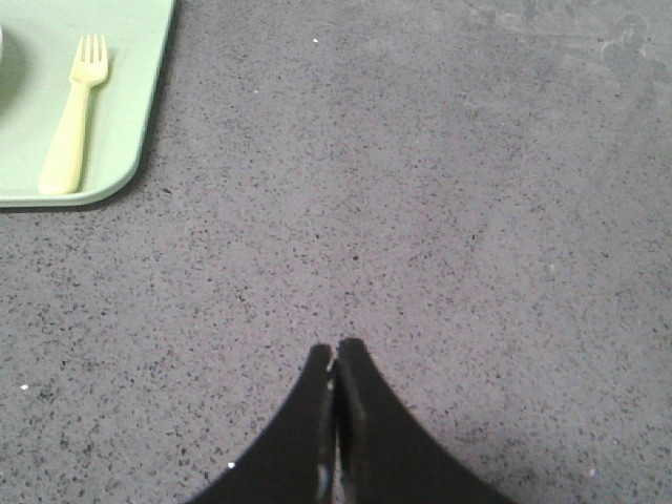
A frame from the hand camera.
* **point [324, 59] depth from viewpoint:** 414 mm.
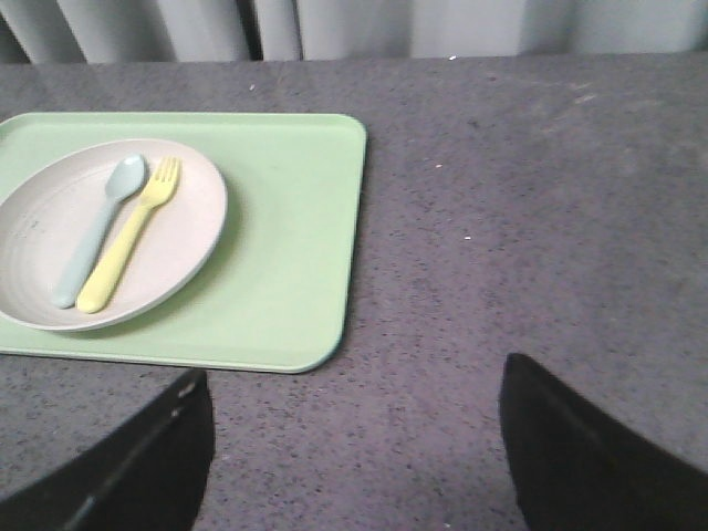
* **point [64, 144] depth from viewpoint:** 535 mm.
